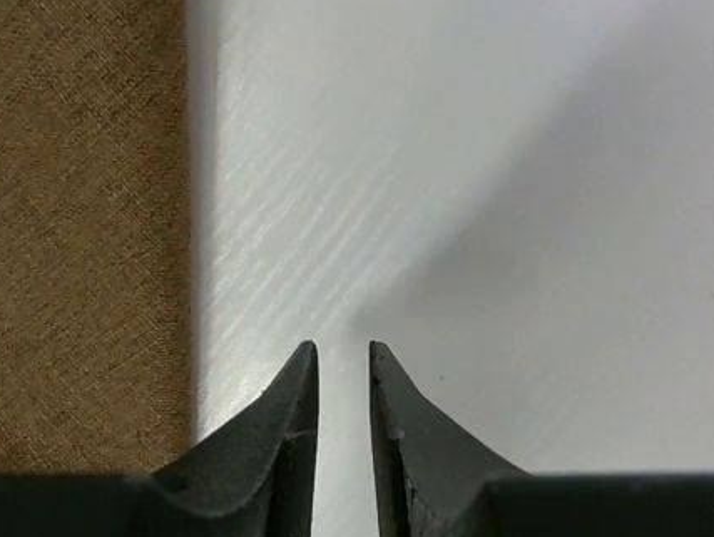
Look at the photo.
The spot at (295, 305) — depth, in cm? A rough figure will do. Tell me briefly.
Roughly 17 cm from the viewpoint.
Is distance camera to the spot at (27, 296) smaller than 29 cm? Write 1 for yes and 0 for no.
1
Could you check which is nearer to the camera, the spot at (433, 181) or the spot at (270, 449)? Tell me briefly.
The spot at (270, 449), it seems.
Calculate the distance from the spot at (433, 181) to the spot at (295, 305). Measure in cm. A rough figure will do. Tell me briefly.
Somewhere around 5 cm.
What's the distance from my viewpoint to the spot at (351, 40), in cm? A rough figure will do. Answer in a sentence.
I'd say 15 cm.
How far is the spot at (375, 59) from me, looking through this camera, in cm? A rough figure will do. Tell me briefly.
Around 15 cm.
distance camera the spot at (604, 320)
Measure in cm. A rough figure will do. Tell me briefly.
Approximately 17 cm.
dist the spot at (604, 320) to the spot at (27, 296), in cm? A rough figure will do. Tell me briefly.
approx 15 cm
